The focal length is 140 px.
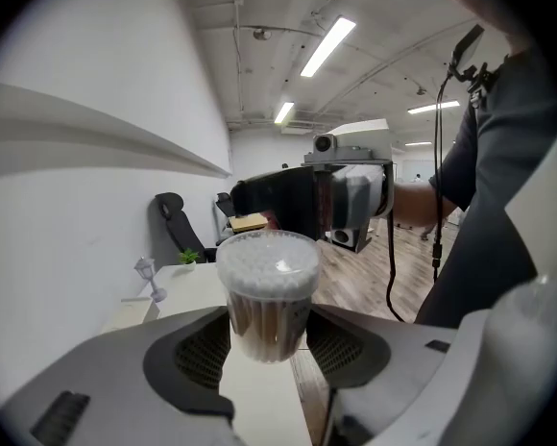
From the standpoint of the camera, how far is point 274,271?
0.08 meters

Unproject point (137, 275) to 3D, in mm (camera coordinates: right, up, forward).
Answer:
(-712, -260, 520)

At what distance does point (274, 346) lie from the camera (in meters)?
0.08

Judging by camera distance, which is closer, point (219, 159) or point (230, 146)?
point (219, 159)

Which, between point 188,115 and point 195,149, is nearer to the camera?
point 188,115

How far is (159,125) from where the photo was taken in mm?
582

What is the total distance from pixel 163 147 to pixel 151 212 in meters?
0.48

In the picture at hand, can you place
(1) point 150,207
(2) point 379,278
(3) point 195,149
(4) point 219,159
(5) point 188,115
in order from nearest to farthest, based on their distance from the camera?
1. (1) point 150,207
2. (5) point 188,115
3. (3) point 195,149
4. (2) point 379,278
5. (4) point 219,159

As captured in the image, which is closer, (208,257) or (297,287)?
(297,287)

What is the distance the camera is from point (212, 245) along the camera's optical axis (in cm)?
212.8

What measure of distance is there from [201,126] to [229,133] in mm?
3747

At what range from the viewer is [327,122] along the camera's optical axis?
4.59 meters

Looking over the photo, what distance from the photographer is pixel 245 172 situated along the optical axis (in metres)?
4.96

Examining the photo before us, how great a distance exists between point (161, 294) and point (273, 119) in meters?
5.35

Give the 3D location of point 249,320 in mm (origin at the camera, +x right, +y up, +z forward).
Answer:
(-17, -59, 76)

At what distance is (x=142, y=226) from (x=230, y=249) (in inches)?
35.84

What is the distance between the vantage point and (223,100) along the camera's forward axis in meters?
2.77

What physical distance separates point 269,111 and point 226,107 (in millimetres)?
1410

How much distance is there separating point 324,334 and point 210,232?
2.32 metres

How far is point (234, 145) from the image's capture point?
4.69 m

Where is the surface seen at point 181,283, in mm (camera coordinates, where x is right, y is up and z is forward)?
(-442, -275, 553)

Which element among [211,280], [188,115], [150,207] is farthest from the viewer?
[188,115]

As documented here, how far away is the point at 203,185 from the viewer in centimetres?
194.1
